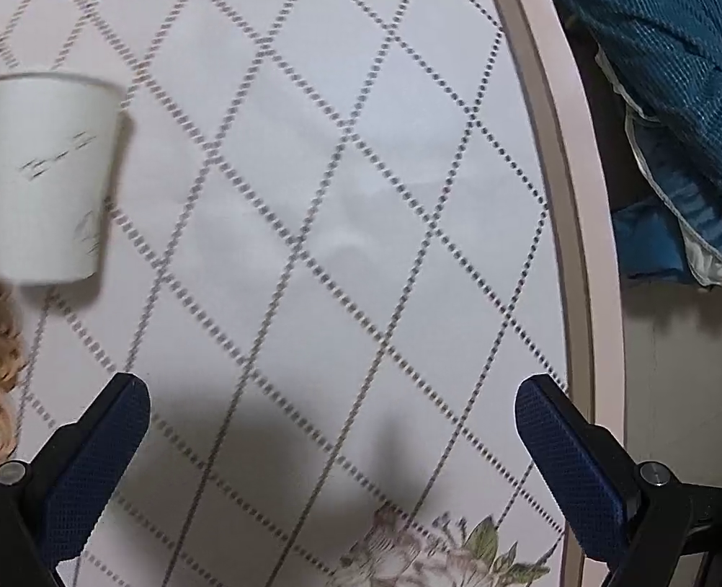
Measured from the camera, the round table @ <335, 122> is 0.21 m away.
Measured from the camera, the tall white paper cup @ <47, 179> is 0.14 m away.
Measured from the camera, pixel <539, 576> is 0.26 m away.
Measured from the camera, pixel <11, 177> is 0.14 m away.
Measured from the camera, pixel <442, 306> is 0.23 m away.
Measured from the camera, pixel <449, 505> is 0.24 m away.
